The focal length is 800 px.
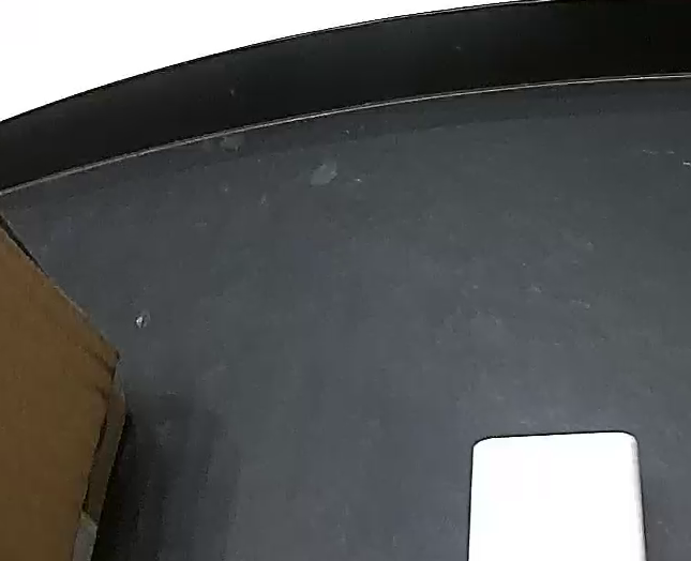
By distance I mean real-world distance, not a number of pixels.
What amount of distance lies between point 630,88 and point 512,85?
40mm

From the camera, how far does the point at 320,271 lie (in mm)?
241

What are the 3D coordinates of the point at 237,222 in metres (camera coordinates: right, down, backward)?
(-0.037, -0.020, -0.268)

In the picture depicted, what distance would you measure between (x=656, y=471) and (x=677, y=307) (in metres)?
0.048

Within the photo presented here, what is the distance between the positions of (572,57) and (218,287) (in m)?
0.137

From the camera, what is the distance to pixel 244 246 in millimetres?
260

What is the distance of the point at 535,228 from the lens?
0.740 ft

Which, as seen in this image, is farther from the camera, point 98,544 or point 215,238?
point 215,238

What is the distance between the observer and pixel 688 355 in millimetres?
185

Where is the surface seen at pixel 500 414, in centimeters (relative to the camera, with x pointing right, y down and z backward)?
(3.8, 3.3, -19.2)

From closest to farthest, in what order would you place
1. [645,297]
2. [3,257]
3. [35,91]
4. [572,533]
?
[572,533], [3,257], [645,297], [35,91]

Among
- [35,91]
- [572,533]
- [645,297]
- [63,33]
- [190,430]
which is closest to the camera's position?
[572,533]

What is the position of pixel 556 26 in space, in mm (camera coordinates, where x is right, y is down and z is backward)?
(65, -86, -249)

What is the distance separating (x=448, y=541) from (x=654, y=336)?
7.4 cm

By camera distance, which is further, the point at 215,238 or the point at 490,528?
the point at 215,238

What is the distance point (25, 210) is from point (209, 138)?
88 mm

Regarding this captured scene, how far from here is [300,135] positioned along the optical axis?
28.6cm

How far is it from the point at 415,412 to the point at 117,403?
8.6 cm

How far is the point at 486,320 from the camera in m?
0.211

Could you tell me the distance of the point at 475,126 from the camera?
0.853 feet

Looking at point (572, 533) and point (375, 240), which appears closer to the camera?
point (572, 533)

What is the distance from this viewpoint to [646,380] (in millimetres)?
185

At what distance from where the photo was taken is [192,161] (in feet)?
0.979
